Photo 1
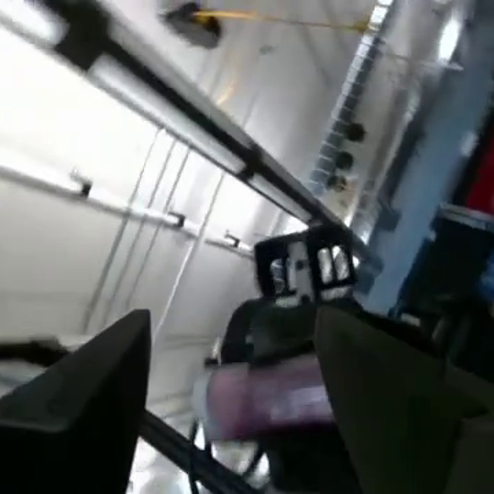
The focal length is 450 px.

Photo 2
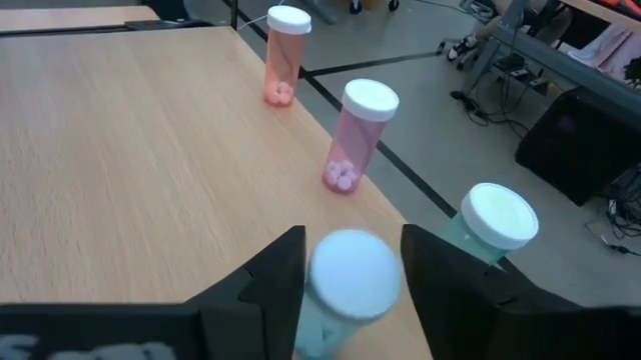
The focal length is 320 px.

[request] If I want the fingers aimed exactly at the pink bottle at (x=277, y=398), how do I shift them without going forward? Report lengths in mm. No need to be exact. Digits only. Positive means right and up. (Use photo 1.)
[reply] [+22, -53]
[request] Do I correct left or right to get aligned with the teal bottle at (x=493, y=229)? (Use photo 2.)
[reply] right
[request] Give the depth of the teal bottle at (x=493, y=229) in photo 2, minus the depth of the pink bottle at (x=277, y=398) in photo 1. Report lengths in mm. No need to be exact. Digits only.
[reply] -48
